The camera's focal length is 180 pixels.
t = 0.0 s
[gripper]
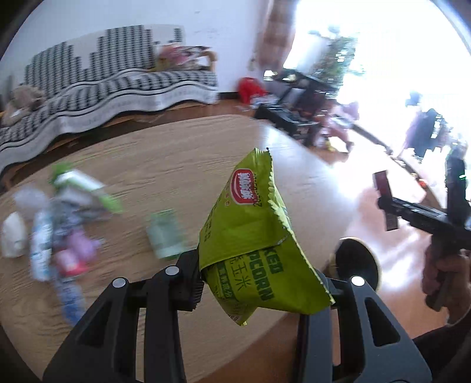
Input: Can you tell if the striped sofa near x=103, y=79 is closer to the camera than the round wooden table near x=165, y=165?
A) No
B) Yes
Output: A)
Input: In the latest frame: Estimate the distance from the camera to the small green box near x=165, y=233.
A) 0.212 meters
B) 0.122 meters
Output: A)
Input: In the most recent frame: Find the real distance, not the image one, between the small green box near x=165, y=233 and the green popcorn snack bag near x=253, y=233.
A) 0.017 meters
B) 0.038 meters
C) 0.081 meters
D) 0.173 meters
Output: D)
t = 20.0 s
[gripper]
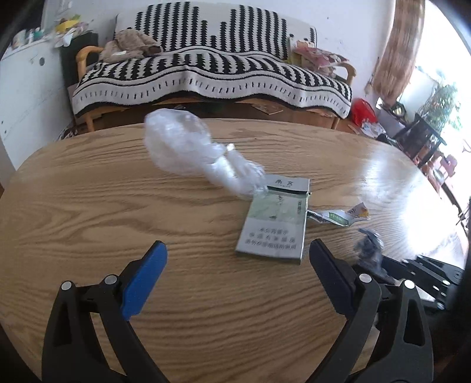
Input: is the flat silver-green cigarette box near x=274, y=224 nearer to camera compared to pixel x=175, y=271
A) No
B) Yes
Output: A)
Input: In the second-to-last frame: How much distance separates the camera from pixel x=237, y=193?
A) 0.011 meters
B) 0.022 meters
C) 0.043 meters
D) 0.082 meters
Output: D)
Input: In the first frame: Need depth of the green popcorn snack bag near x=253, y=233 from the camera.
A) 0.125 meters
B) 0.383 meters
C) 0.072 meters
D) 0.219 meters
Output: C)
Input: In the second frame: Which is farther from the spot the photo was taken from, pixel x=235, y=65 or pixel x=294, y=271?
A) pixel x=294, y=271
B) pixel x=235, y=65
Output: B)
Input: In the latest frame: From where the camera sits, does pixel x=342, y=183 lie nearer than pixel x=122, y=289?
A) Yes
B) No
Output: B)
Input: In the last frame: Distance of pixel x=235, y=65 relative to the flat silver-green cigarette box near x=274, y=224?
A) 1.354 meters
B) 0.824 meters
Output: B)
